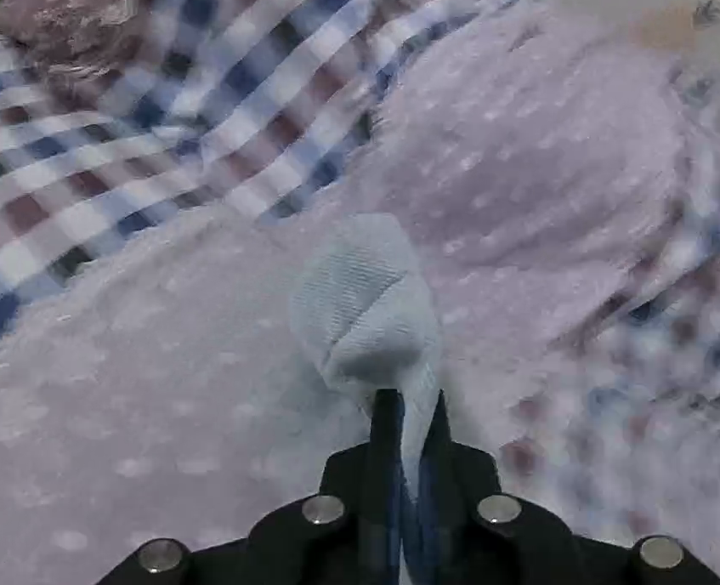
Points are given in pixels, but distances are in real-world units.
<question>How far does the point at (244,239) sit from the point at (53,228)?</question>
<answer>4.8 in</answer>
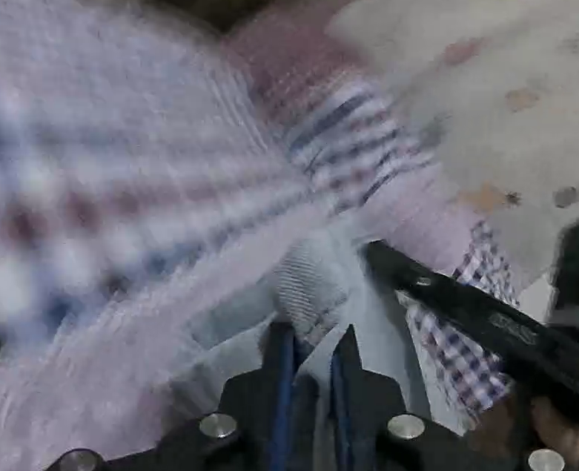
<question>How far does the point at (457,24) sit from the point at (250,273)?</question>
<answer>47.9 in</answer>
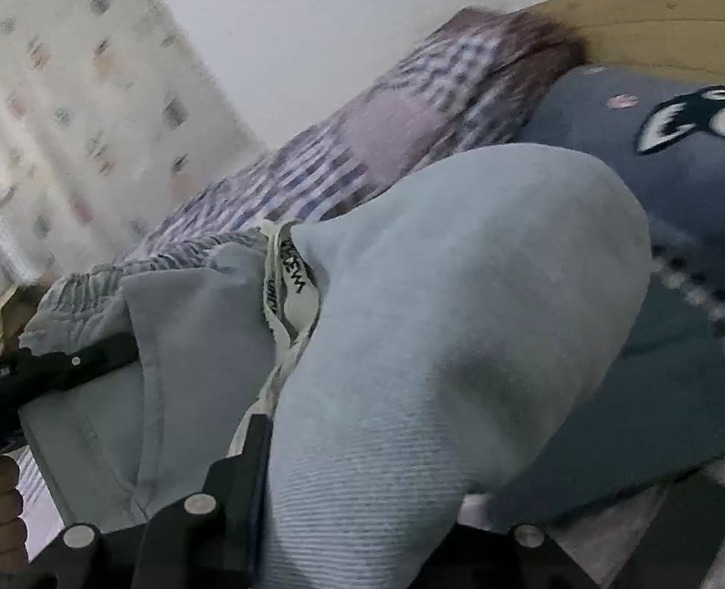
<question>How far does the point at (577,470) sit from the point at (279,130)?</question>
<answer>52.4 in</answer>
